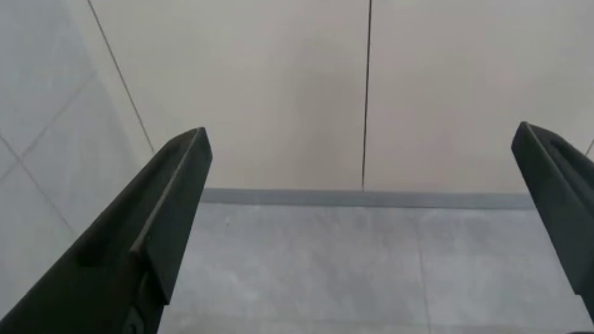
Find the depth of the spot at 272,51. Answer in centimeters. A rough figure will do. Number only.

58

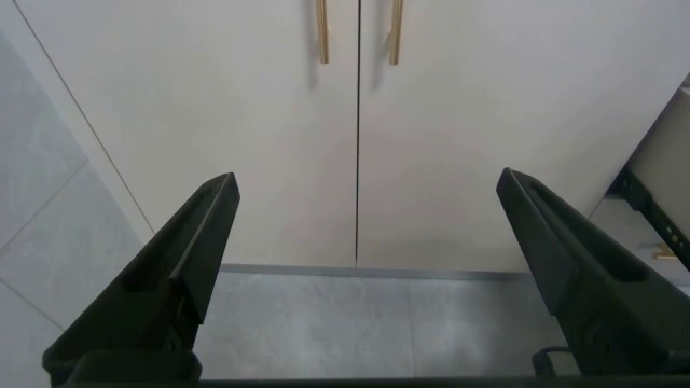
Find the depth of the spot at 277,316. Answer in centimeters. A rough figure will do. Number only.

72

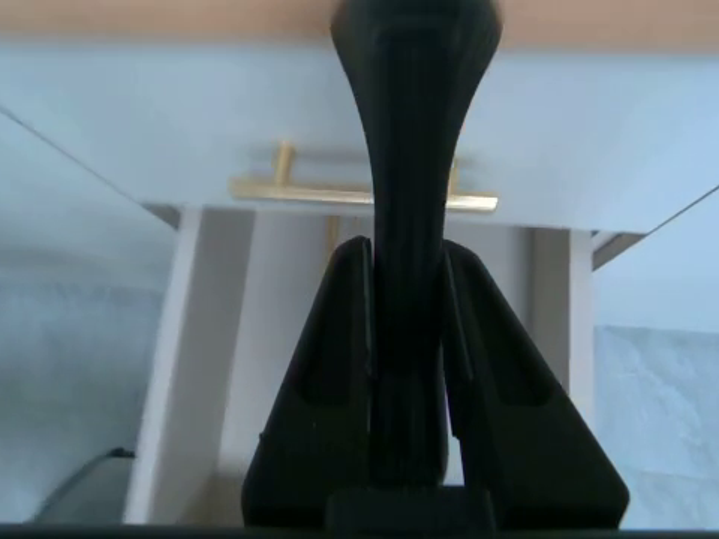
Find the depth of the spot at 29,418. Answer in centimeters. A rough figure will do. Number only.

90

